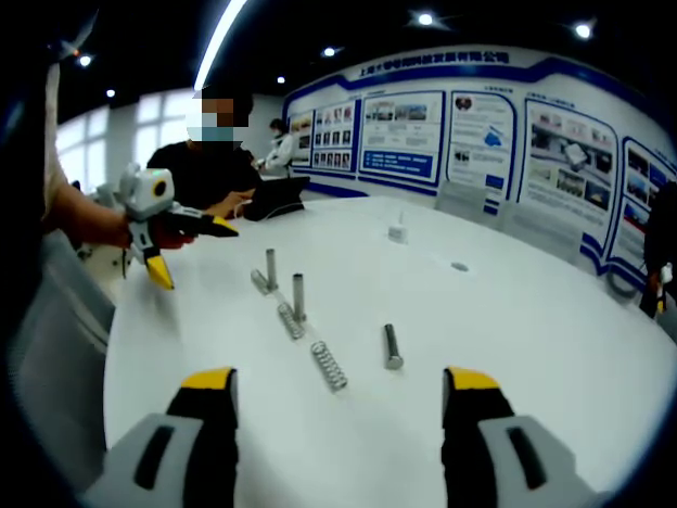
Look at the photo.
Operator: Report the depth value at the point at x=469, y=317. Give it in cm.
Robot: Roughly 27.0 centimeters from the viewpoint.
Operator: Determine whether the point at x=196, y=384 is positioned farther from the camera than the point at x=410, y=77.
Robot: No.
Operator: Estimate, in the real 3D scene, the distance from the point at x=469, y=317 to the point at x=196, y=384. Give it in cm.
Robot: The distance is about 31.3 centimeters.
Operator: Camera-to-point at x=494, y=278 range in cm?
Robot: Somewhere near 38.7 centimeters.
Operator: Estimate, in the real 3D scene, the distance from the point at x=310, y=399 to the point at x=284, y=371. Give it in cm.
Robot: About 3.9 centimeters, straight-line.
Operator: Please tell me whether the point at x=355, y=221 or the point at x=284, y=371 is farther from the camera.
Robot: The point at x=355, y=221 is farther.
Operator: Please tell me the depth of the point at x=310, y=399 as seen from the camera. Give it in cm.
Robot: I'd say 16.0 centimeters.
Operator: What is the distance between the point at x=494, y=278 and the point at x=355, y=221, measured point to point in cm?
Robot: Just about 41.8 centimeters.
